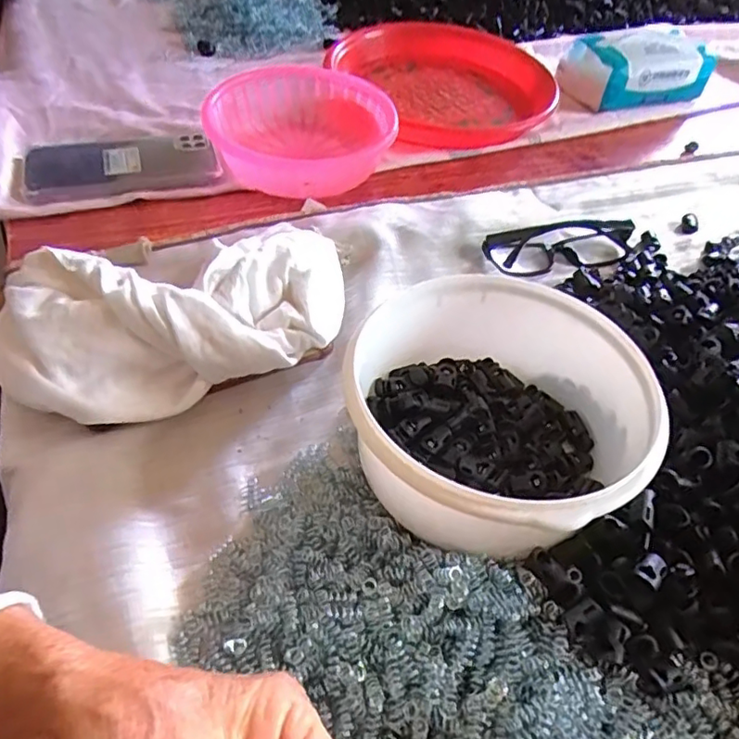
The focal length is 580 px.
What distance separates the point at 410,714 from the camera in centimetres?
24.9

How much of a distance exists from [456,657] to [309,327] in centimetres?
20.5

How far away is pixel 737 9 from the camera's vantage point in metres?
0.942

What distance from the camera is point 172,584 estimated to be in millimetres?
300

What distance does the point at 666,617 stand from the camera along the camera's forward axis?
0.858 ft

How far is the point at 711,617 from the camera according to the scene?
261mm

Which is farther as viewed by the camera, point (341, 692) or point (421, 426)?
point (421, 426)

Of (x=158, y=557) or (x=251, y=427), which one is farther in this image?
(x=251, y=427)

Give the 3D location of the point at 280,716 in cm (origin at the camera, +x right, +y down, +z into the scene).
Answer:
(-3.1, 11.9, 19.9)

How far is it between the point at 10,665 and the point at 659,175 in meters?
0.655

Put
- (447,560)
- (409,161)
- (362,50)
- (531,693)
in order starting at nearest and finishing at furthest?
(531,693)
(447,560)
(409,161)
(362,50)

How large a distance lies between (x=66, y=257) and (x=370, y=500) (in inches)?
9.92

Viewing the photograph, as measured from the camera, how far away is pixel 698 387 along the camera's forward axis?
331 millimetres

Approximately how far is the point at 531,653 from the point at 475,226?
0.343 m

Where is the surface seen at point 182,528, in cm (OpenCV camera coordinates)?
(-10.4, 8.9, 32.2)

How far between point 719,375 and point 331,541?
0.236m

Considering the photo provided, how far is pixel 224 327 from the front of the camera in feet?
1.112

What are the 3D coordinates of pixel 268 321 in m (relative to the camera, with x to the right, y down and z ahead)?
(-0.065, -0.031, 0.371)

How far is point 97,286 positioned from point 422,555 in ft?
0.830

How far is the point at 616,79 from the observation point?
2.135 ft

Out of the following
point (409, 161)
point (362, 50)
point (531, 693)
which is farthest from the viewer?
point (362, 50)

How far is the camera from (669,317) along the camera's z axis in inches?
15.14

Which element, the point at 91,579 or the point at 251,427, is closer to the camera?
the point at 91,579
